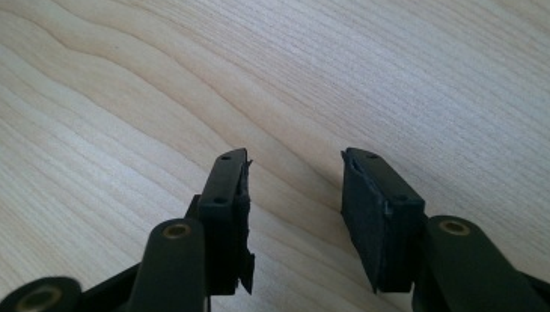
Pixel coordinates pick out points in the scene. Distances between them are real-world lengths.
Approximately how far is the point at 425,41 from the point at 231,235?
0.342ft

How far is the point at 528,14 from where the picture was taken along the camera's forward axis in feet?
0.394

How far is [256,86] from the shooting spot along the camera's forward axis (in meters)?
0.130

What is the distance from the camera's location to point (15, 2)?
5.87 inches

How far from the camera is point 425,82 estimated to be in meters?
0.122

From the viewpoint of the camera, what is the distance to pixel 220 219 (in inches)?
2.79

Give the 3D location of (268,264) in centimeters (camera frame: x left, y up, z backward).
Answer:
(0.2, -4.0, -12.2)

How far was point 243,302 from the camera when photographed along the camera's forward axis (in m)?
0.121

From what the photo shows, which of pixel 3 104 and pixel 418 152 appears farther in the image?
pixel 3 104

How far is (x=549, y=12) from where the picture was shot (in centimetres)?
11.9

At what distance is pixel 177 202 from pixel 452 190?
4.05 inches

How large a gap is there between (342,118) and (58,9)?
5.39 inches

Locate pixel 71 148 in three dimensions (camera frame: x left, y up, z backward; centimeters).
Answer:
(8.6, 0.3, -13.7)

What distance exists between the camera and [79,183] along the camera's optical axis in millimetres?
135

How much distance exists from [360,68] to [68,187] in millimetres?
129

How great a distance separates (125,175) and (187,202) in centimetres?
2.9

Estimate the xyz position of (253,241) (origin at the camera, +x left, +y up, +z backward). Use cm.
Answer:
(0.8, -3.2, -12.4)

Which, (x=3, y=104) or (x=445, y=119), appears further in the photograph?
(x=3, y=104)

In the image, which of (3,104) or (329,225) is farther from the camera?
(3,104)

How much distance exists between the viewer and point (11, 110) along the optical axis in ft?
0.468

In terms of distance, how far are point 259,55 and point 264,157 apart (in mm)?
42
